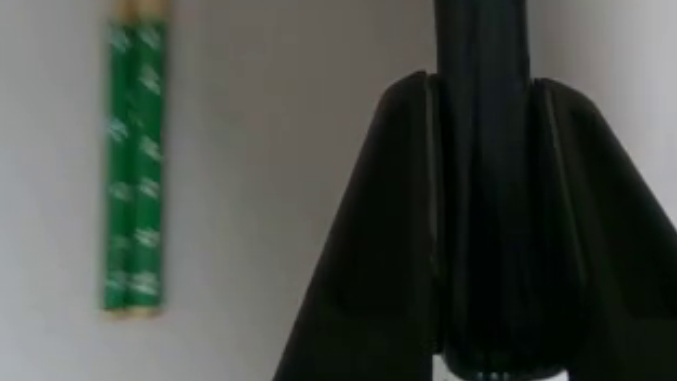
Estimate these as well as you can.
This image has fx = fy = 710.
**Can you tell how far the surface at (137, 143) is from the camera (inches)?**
7.0 in, roughly.

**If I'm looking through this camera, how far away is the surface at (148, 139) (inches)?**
It's 7.0 in away.

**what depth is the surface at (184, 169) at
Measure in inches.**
Somewhere near 7.1 in.

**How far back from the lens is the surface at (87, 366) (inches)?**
Around 7.8 in.

